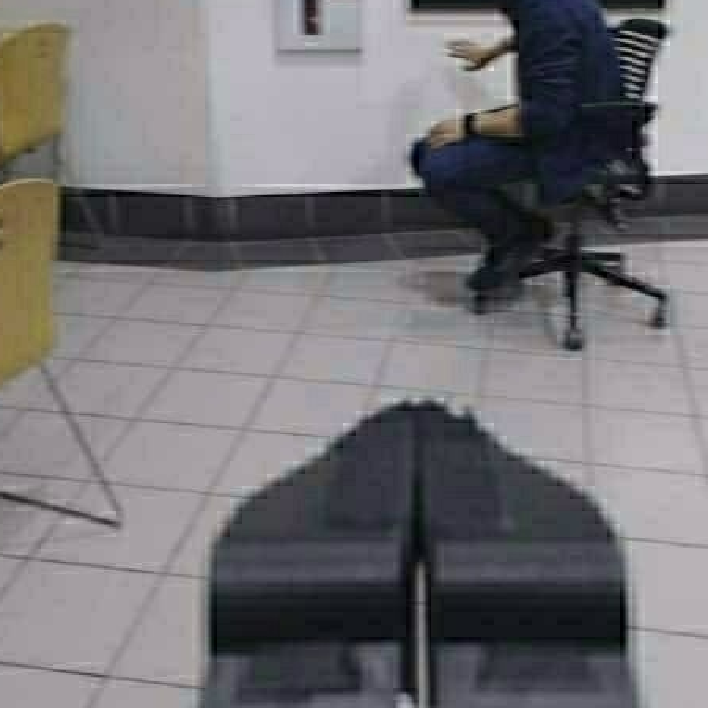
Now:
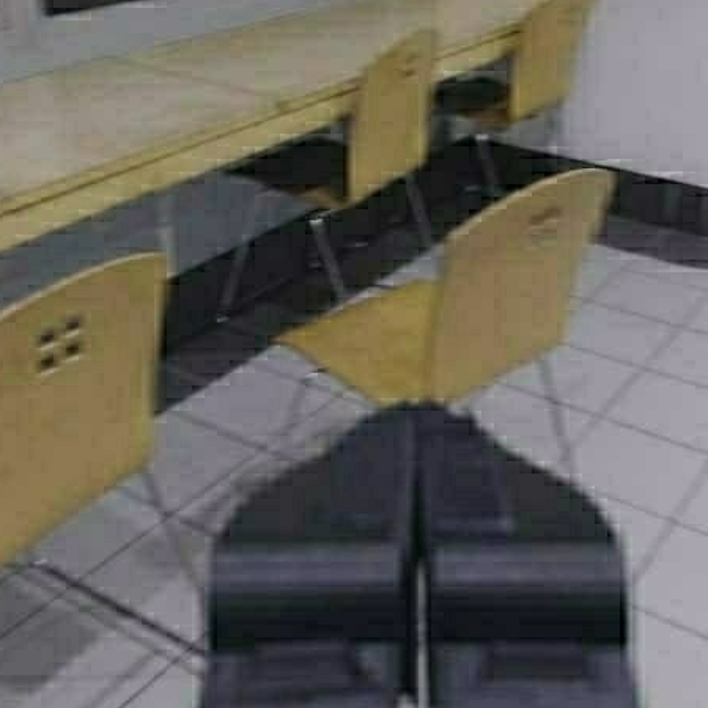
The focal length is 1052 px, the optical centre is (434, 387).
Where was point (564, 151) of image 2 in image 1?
[74, 182]
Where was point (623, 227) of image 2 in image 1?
[146, 245]
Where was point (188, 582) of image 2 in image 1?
out of view
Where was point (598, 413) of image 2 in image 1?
[134, 417]
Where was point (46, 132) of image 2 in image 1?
out of view
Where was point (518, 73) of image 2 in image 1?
[0, 109]
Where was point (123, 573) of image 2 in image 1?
out of view
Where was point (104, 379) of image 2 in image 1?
out of view
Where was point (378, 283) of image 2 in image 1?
out of view
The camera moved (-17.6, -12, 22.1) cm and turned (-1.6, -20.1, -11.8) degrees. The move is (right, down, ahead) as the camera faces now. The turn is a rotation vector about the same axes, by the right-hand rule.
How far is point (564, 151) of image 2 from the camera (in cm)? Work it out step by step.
In image 1: (74, 182)
Lens distortion: small
With the camera's turn undone = (74, 182) rotated by (1.6, 20.1, 11.8) degrees = (502, 132)
Disparity in x = 502 - 564 = -62 px
Pixels from centre = 502 - 434 = 68 px
Depth = (focal length × move right - pixels from centre × move ahead) / disparity = (1052 × (-17.6) - 68 × 22.1) / (-62) = (-18515.2 - 1502.8) / (-62) = -20018 / (-62) = 322.9 cm
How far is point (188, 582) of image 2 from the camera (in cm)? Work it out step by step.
In image 1: out of view, so can't triangulate
Estimated depth ≈ 192.5 cm
